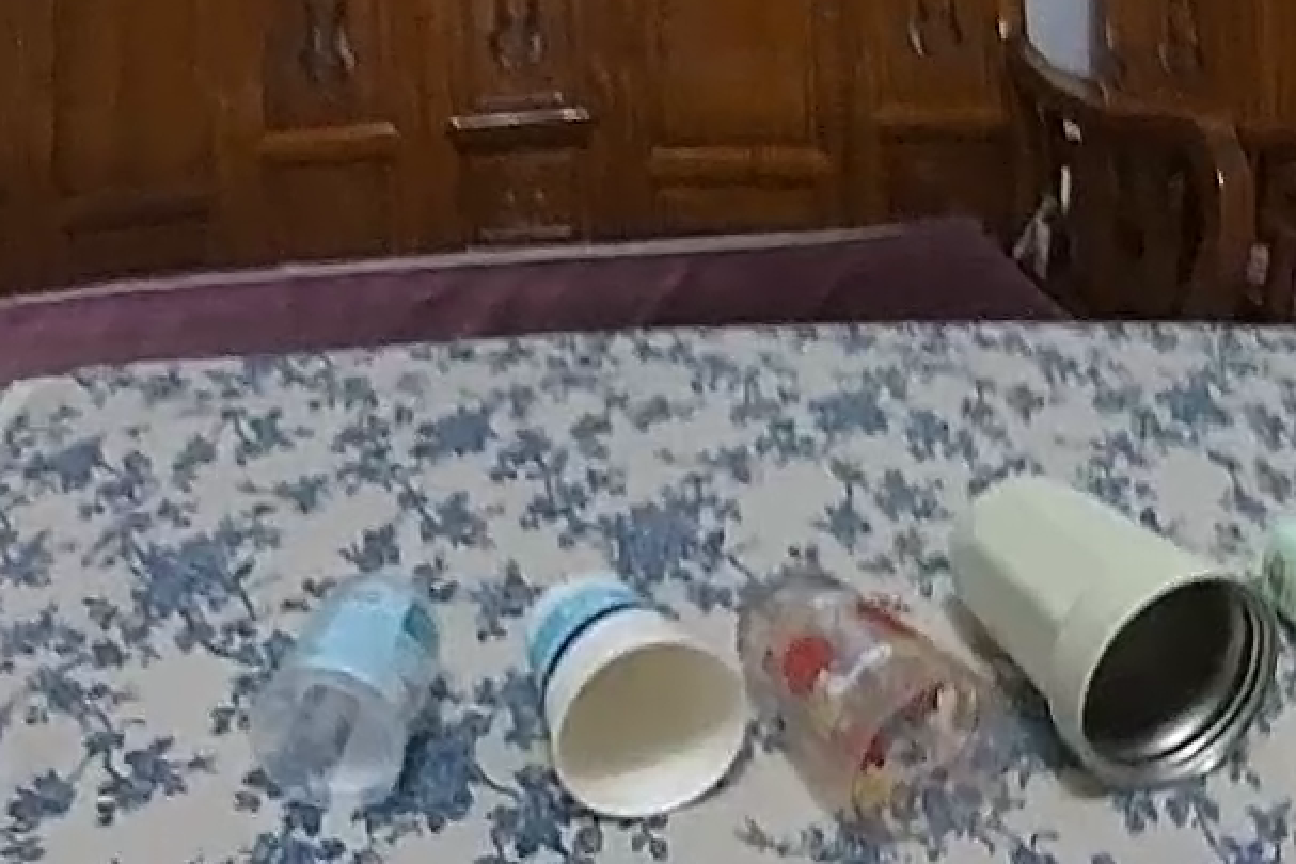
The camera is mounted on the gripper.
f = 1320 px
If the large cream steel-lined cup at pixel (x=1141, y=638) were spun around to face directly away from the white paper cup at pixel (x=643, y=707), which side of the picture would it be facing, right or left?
right
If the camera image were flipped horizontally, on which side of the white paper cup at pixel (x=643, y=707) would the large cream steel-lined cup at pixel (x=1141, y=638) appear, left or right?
left
